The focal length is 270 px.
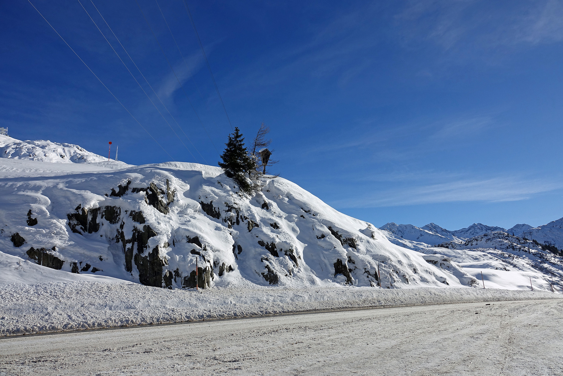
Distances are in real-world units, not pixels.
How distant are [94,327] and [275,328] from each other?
8.18 metres

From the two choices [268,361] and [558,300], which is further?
[558,300]

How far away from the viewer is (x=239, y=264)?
23.6 metres

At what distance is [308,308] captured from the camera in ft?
55.5

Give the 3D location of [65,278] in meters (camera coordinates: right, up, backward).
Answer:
(-12.77, -5.33, -16.22)

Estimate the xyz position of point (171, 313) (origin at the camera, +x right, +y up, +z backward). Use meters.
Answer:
(-5.55, -6.34, -13.89)

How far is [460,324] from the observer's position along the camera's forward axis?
427 inches

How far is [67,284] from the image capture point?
15.4 m

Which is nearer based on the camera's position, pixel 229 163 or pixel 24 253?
pixel 24 253

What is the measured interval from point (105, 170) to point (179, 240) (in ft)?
61.0

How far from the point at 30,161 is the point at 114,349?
34454 mm

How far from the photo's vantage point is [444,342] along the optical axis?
8.07 m

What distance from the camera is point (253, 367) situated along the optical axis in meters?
5.98

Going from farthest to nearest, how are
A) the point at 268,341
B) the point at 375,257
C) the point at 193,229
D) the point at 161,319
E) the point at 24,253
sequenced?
1. the point at 375,257
2. the point at 193,229
3. the point at 24,253
4. the point at 161,319
5. the point at 268,341

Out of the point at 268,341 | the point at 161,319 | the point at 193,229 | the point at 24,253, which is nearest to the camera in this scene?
the point at 268,341

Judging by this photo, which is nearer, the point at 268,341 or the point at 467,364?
the point at 467,364

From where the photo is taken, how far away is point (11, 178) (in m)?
23.2

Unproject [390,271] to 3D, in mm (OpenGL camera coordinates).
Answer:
(11110, -8452, -27969)

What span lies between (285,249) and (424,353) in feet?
64.2

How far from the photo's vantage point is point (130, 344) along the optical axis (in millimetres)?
8289

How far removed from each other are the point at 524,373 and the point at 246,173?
31733mm

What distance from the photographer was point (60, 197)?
21578 mm

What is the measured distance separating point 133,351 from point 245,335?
340 centimetres
